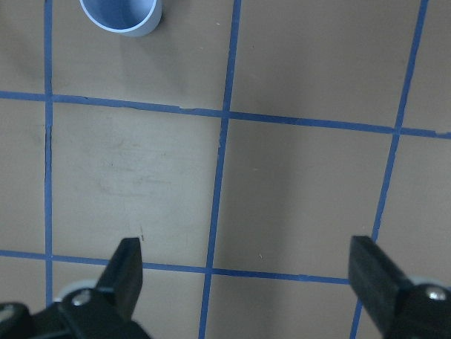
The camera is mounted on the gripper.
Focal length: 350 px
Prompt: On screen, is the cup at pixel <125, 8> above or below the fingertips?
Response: above

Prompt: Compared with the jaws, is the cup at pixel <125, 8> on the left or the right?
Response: left

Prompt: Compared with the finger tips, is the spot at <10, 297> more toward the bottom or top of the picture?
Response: bottom

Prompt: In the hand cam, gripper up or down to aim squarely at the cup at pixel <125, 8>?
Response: up

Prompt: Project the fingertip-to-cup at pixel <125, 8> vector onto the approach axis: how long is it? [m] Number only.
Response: 0.32

